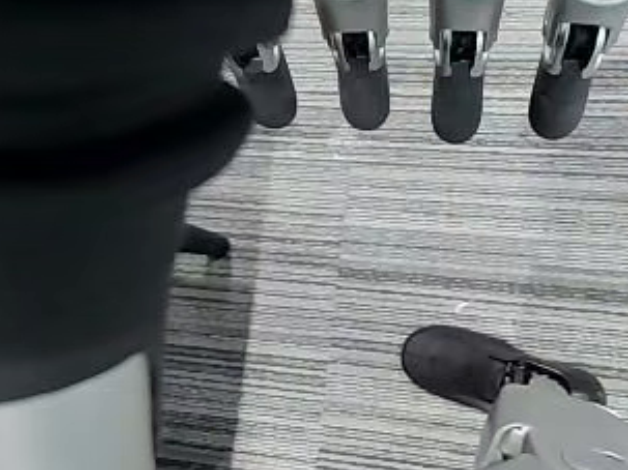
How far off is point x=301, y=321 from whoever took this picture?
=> Roughly 65.4 cm from the viewpoint.
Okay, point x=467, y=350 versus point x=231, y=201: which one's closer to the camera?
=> The nearer one is point x=467, y=350.
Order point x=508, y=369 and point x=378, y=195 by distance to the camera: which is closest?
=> Point x=508, y=369.
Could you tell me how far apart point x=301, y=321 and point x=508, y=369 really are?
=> Just about 21.4 cm.
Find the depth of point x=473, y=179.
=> Roughly 61.5 cm from the viewpoint.
